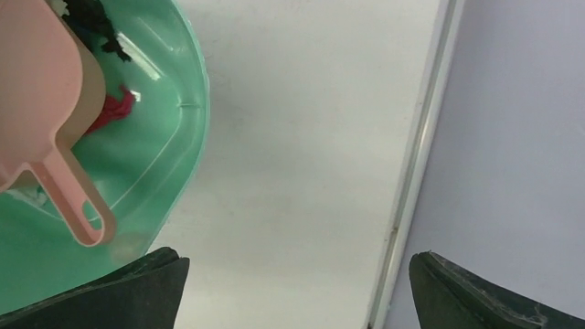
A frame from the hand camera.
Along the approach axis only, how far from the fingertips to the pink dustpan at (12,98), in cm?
16.4cm
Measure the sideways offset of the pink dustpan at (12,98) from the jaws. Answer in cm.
21.0cm left
